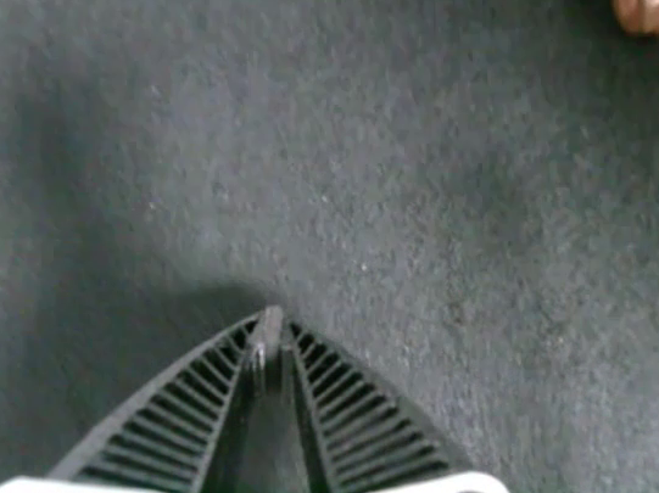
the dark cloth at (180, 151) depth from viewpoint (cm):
14.8
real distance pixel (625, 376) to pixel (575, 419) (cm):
1.5
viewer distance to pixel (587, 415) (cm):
12.9
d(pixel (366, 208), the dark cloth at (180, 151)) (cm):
5.2
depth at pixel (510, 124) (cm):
13.5
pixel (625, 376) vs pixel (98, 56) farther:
pixel (98, 56)
